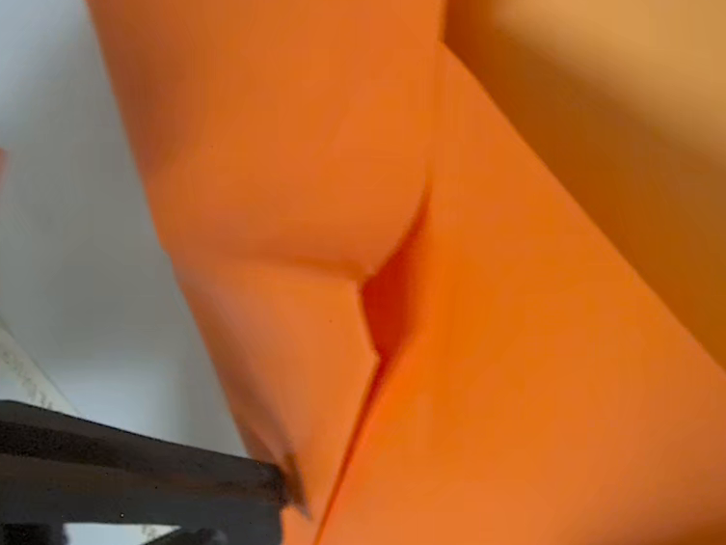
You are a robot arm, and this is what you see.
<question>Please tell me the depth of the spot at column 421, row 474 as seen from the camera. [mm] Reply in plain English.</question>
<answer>The z-distance from the camera to the spot at column 421, row 474 is 167 mm.</answer>
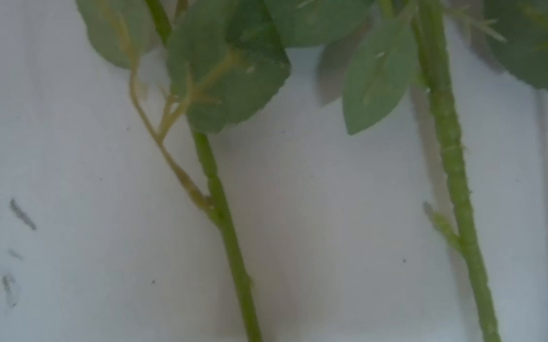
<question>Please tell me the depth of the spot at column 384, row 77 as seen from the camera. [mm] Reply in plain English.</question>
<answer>The z-distance from the camera to the spot at column 384, row 77 is 105 mm.</answer>
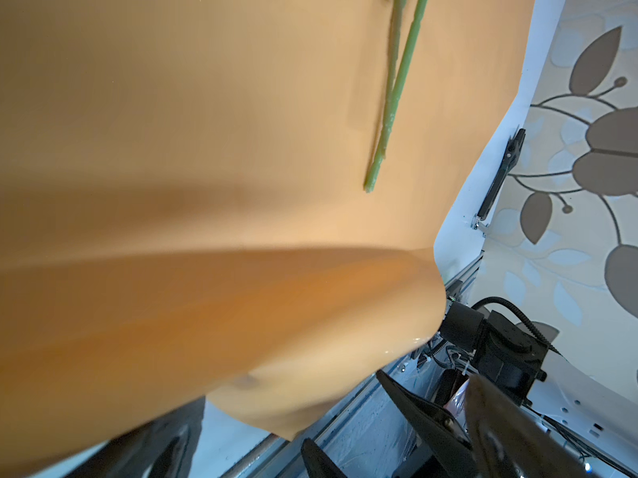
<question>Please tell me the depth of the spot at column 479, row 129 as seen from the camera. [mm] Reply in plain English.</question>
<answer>The z-distance from the camera to the spot at column 479, row 129 is 317 mm.</answer>
